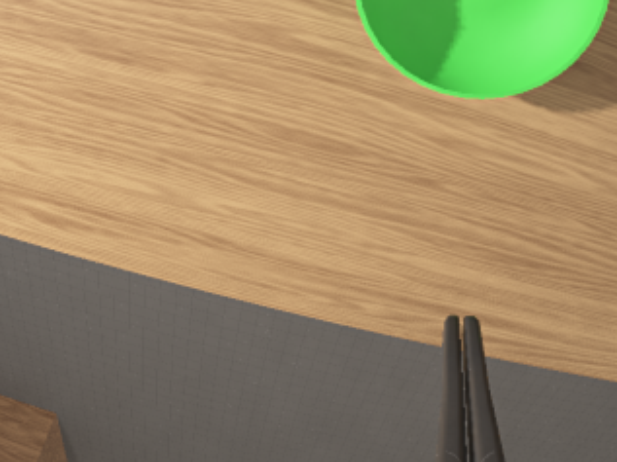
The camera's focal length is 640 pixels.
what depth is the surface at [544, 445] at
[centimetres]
208.4 centimetres
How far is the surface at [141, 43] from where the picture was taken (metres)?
0.419 metres
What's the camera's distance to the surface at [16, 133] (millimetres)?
479 millimetres
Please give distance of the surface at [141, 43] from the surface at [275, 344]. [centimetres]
154.5 centimetres
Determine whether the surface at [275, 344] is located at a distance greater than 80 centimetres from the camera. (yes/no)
Yes
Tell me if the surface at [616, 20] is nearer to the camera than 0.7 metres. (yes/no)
Yes
